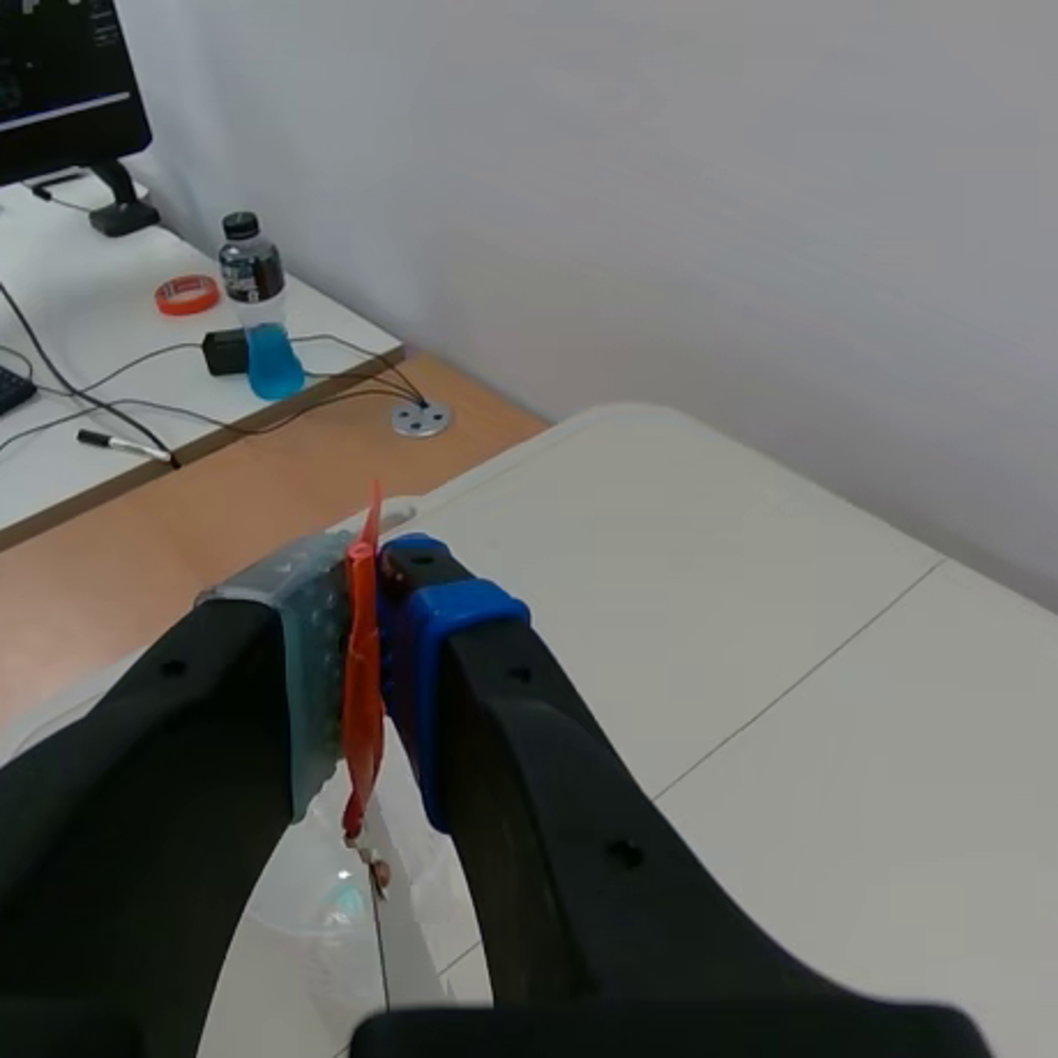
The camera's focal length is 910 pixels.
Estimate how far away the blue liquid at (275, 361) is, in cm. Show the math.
Actual span ≈ 9.1 cm
Opposite edges: (275, 326), (275, 399)
Span in the image = 399 − 326 = 73 px
Distance from the camera = focal length × actual span ÷ span in the image = 910 × 9.1 ÷ 73 = 113.4 cm
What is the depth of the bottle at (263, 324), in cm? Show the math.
Actual span ≈ 22.7 cm
Opposite edges: (239, 214), (280, 396)
Span in the image = √((280 − 239)² + (396 − 214)²) = 187 px
Distance from the camera = focal length × actual span ÷ span in the image = 910 × 22.7 ÷ 187 = 110.5 cm
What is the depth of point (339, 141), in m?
1.12
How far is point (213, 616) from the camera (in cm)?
10.0
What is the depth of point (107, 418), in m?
1.13
